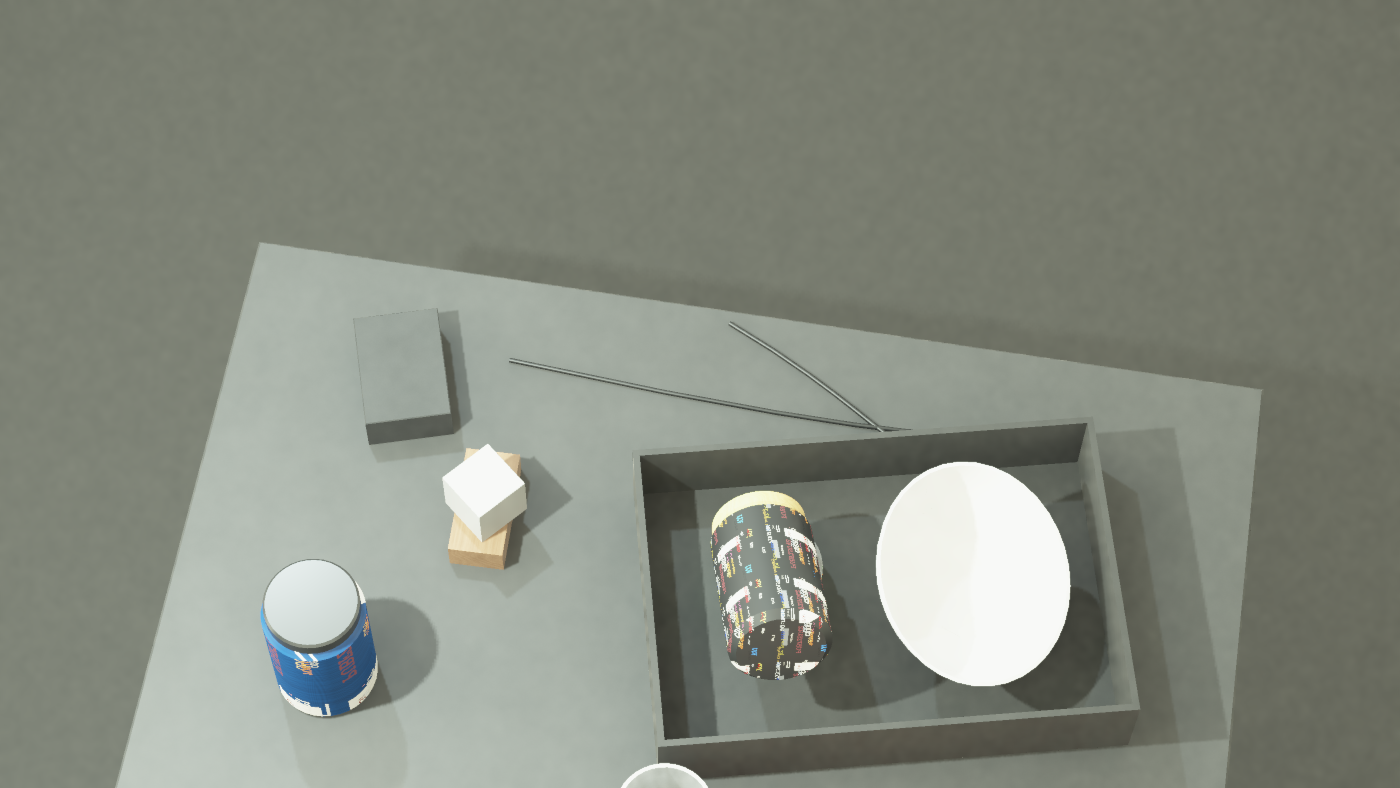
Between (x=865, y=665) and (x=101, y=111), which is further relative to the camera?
(x=101, y=111)

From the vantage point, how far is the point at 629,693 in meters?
2.604

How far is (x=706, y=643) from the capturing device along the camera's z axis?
103.24 inches

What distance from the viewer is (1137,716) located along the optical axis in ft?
8.314

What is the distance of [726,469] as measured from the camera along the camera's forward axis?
104.63 inches

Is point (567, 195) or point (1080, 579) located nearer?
point (1080, 579)

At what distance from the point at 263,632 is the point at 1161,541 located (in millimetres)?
746

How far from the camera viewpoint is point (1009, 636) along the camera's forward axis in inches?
101.79

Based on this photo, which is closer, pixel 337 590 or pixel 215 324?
pixel 337 590

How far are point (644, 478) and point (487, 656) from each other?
0.645 feet

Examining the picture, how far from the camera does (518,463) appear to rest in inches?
105.10

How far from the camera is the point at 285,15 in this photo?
12.316ft

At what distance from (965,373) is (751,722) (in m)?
0.372

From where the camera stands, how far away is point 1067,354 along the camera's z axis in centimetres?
355.4

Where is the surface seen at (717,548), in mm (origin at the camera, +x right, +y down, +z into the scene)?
(14, 123, 2553)

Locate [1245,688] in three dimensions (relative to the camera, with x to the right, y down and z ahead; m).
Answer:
(0.573, 0.309, 3.370)

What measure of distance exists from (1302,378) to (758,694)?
1155mm
